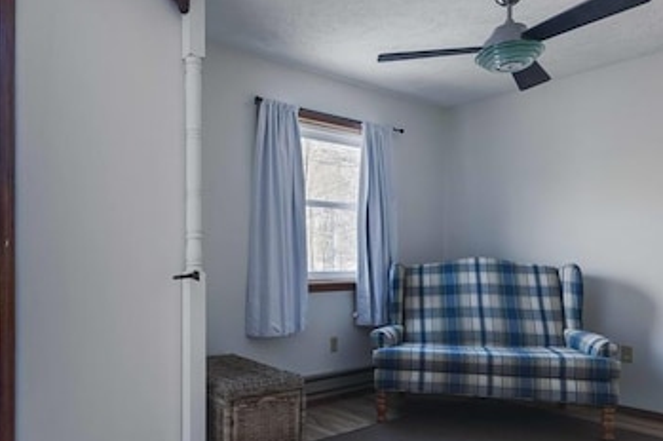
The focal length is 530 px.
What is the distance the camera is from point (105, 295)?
2.19 metres

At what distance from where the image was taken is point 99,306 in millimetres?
2167

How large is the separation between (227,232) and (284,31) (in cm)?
127

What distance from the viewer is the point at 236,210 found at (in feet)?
11.3

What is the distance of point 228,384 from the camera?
2.39 meters

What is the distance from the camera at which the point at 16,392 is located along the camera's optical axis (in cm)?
191

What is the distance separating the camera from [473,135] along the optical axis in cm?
471

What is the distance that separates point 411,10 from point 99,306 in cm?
223

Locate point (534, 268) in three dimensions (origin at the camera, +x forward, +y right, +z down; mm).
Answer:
(3908, 1435, 365)

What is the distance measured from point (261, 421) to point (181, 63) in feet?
5.73

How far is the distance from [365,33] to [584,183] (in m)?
1.97

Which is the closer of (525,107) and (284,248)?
(284,248)

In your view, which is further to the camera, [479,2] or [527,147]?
[527,147]

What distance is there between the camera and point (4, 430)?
6.12 ft

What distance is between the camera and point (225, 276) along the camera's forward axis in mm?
3367

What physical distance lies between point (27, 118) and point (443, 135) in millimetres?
3616

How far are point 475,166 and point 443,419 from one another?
2.18 m

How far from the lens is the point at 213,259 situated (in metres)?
3.31

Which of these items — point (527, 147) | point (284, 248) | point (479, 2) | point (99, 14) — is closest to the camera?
point (99, 14)

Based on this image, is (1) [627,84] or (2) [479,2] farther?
(1) [627,84]

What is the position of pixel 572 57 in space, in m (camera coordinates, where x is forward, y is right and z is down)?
(3.78, 1.58, -1.06)

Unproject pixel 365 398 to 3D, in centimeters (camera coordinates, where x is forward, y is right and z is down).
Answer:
(397, 25, 137)

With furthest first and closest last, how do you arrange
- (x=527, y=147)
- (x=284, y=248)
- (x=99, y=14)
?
1. (x=527, y=147)
2. (x=284, y=248)
3. (x=99, y=14)
